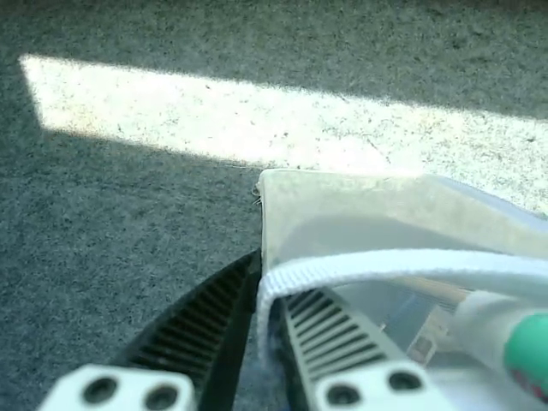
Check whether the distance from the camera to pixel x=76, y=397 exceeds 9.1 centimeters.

No.

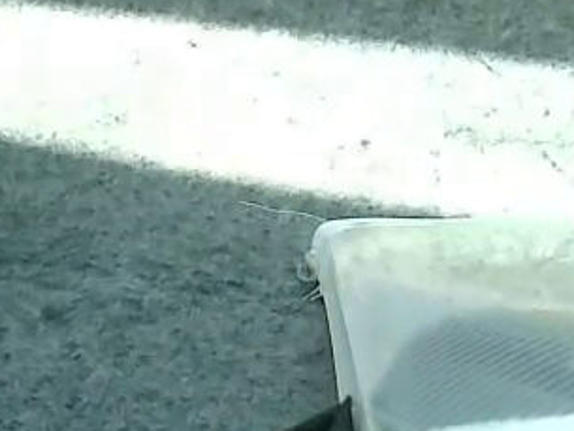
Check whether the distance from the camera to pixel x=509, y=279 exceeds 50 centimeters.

No.

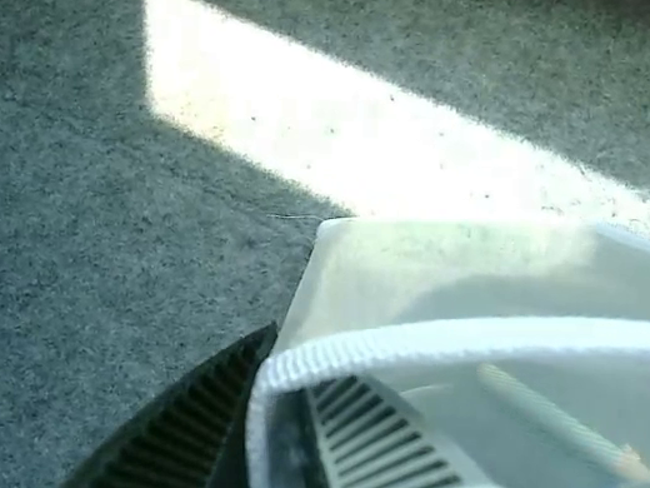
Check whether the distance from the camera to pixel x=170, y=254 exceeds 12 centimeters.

Yes.

